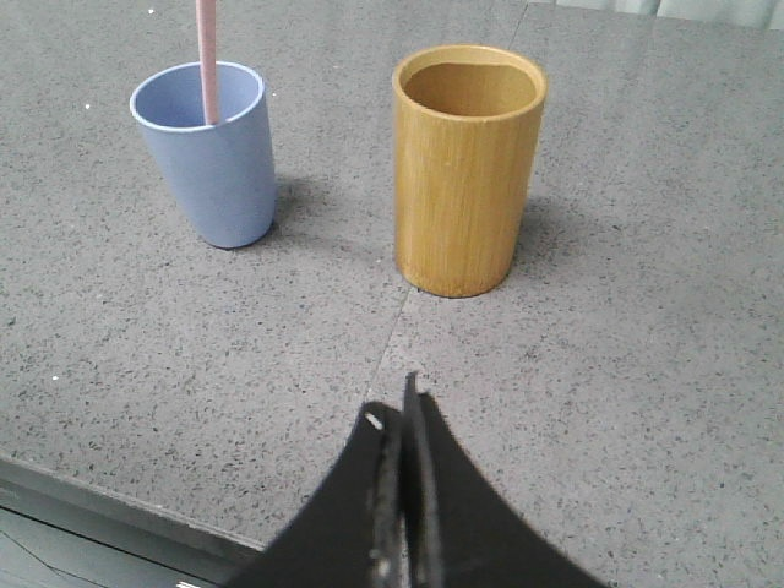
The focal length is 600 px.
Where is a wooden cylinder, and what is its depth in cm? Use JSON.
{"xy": [468, 172], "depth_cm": 31.8}
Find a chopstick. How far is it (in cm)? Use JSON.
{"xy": [206, 63], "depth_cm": 29.9}
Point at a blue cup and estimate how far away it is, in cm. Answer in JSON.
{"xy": [211, 152], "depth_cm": 35.1}
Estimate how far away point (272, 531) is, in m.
0.292
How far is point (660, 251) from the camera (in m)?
0.414
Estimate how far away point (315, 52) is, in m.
0.618
